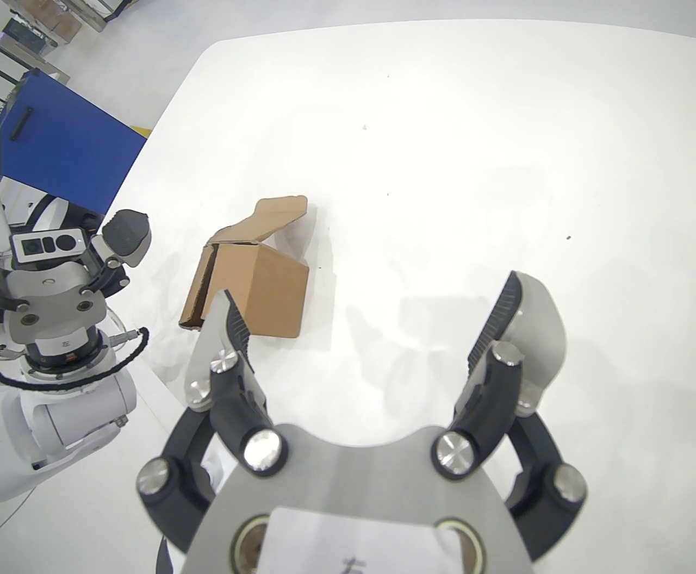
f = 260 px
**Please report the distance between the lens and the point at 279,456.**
Close to 0.055 metres.

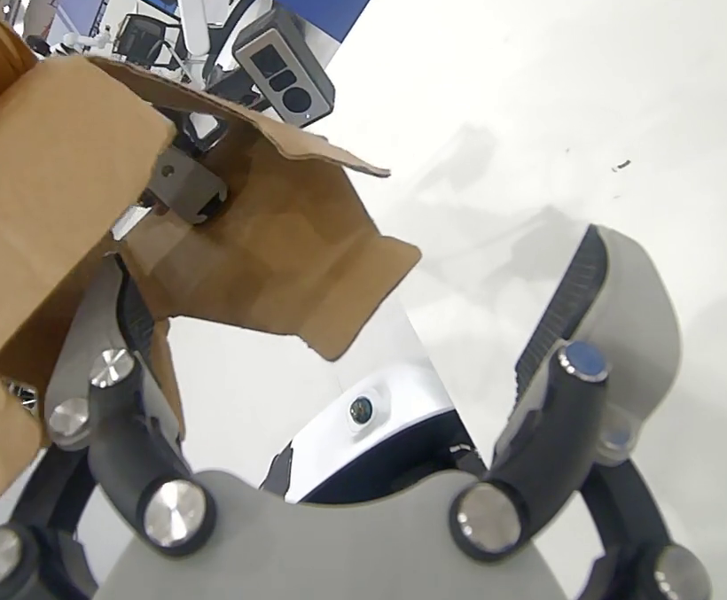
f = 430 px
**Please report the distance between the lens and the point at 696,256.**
Close to 0.261 metres.

